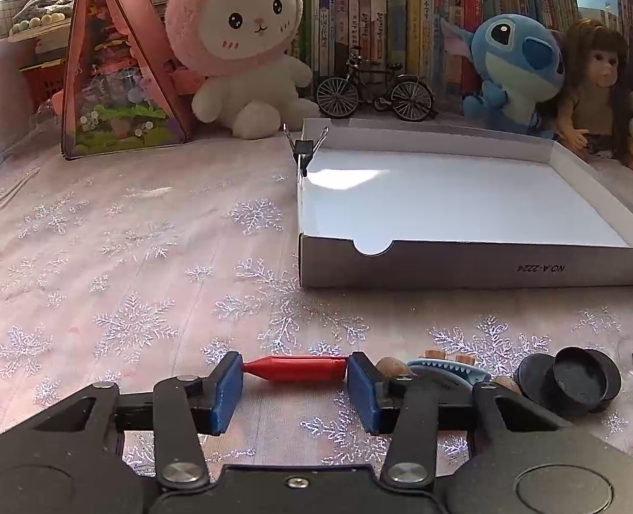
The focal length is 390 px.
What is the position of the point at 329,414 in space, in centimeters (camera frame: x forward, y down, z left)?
(15.2, 6.6, -0.6)

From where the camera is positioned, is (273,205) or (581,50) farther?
(581,50)

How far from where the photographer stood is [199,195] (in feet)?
1.02

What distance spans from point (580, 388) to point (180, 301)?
214 millimetres

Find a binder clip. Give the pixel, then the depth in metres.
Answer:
(308, 149), 0.301 metres

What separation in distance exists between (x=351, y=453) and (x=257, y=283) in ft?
0.37

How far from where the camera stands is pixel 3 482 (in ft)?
0.14

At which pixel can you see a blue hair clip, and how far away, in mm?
(451,368), 158 mm

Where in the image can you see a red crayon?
(297, 369)

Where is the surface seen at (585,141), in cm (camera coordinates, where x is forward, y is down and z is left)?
(40.2, -15.5, -35.7)

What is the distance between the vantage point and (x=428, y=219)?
0.28 metres

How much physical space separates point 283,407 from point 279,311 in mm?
59

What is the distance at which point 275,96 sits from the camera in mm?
451

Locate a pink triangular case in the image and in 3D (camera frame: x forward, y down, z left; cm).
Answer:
(114,77), at (38.9, -22.3, 24.3)

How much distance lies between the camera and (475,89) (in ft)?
1.78

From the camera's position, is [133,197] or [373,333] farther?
[133,197]

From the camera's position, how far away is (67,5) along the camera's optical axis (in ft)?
1.45

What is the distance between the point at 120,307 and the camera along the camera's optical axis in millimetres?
199

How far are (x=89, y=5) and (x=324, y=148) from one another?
0.33m

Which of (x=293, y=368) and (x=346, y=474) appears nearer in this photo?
(x=346, y=474)

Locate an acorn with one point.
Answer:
[393, 367]

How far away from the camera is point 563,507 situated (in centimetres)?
4.3
